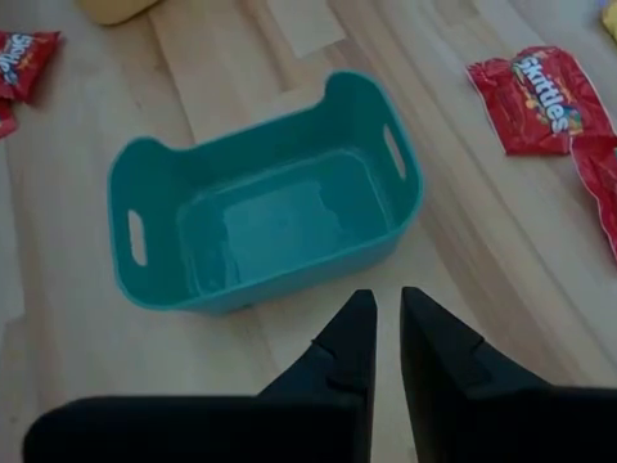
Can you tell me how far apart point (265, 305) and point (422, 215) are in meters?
0.11

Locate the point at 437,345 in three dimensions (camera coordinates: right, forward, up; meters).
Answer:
(0.022, 0.071, -0.020)

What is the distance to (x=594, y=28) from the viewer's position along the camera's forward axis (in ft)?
0.92

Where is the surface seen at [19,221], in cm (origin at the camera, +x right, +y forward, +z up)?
(-20.2, 30.4, 0.7)

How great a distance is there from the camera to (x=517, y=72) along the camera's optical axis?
261mm

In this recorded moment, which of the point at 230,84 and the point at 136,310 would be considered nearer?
the point at 136,310

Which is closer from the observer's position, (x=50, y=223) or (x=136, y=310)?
(x=136, y=310)

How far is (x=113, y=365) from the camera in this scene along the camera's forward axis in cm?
25.2

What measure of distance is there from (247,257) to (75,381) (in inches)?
4.85

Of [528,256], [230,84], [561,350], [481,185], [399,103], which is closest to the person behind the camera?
[561,350]

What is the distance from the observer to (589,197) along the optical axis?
0.24 m

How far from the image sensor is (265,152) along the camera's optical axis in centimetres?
26.5

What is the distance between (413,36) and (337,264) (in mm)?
200

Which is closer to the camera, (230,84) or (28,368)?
(28,368)

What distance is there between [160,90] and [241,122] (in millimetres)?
77

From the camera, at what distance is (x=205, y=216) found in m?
0.27

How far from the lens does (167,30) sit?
0.35m

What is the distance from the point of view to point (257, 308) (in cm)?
24.9

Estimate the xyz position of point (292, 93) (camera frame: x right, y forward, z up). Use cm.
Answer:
(-1.1, 30.5, 10.0)

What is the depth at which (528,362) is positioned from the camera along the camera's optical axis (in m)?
0.21

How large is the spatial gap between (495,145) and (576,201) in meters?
0.06

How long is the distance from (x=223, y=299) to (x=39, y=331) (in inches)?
5.81

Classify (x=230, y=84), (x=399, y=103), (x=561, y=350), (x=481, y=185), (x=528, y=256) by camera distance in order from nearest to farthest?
(x=561, y=350) → (x=528, y=256) → (x=481, y=185) → (x=399, y=103) → (x=230, y=84)
